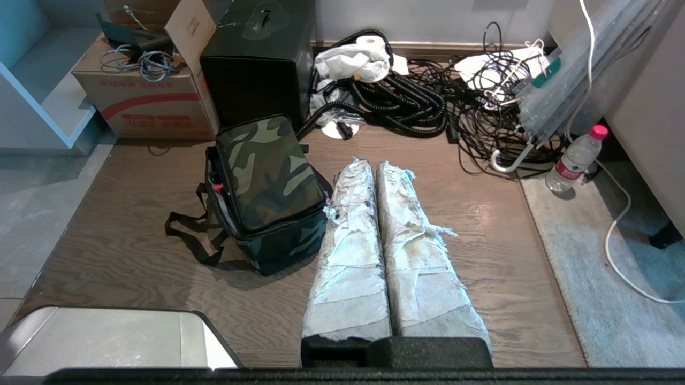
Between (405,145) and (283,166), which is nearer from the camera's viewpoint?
(283,166)

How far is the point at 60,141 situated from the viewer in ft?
2.789

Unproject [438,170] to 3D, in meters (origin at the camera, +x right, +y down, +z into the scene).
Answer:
(0.267, -0.068, 0.991)

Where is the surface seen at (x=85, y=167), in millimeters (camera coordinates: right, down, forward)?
(-743, -75, 976)

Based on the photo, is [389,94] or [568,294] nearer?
[568,294]

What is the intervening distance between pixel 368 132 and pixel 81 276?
0.832 meters

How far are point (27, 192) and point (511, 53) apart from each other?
155.7 centimetres

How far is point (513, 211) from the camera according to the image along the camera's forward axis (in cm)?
90.6

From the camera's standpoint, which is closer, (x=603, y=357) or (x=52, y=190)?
(x=603, y=357)

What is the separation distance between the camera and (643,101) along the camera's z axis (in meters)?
0.797

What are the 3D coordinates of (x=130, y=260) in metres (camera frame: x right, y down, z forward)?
(-0.506, 0.158, 0.808)

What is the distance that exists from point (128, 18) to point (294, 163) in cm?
68.5

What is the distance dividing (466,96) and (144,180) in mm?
1015

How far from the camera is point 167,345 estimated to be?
46.6 centimetres

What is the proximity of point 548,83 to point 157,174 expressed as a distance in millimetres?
1048

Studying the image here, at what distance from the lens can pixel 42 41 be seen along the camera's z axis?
1154 millimetres

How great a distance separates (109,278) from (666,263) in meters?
1.329

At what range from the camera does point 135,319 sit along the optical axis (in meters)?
0.482

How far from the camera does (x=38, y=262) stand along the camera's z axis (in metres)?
0.800

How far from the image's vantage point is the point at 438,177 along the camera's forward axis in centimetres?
97.2

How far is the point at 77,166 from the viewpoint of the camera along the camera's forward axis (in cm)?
97.9
